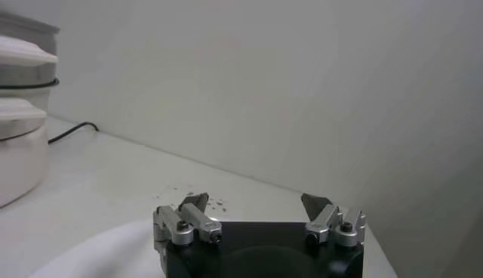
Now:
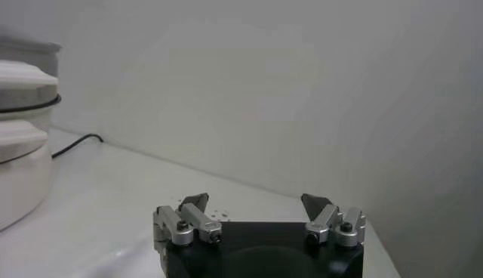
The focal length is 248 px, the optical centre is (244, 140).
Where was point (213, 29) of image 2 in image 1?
[212, 20]
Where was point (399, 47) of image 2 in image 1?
[395, 43]
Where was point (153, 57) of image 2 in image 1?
[152, 47]
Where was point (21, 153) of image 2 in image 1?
[19, 133]
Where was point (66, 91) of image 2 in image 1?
[61, 78]
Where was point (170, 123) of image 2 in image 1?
[167, 113]
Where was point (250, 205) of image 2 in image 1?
[246, 194]
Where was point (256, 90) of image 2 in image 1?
[254, 81]
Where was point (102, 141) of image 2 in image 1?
[97, 130]
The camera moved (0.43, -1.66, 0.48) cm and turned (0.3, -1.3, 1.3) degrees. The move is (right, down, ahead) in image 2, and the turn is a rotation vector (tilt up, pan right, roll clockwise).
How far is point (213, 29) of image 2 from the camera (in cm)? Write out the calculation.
Same point in image 1: (212, 20)
Lens distortion: small
With the camera's turn undone = (212, 20) rotated by (-0.3, 1.3, -1.3) degrees = (215, 23)
Disparity in y = 23 - 29 = -6 px, too small to triangulate
Estimated depth ≈ 51.7 cm
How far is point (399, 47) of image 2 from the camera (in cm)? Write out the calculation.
Same point in image 1: (395, 43)
Lens distortion: small
With the camera's turn undone = (395, 43) rotated by (-0.3, 1.3, -1.3) degrees = (400, 40)
Disparity in y = 40 - 47 = -7 px, too small to triangulate
Estimated depth ≈ 45.2 cm
